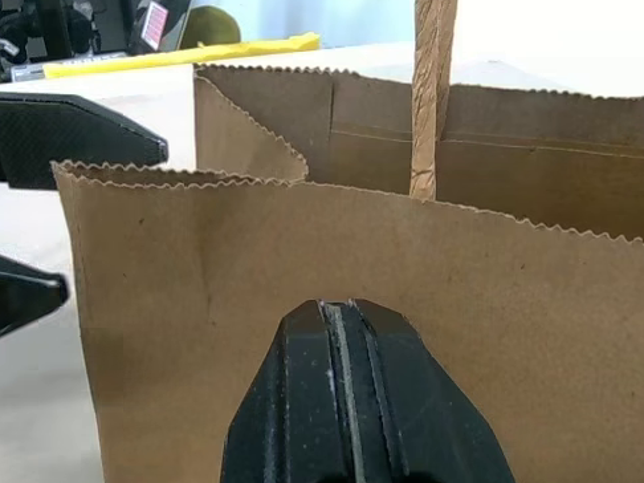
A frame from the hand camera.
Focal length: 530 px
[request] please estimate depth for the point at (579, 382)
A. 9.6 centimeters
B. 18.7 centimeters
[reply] A
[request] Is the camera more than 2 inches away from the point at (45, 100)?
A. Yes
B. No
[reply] A
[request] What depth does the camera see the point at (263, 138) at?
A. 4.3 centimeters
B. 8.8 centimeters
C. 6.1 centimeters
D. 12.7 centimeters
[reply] D
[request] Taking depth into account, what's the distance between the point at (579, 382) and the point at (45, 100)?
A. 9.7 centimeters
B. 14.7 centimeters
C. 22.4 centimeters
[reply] B
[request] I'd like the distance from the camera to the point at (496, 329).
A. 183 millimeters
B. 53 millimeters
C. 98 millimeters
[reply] C
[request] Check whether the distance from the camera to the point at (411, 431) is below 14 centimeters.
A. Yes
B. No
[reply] A
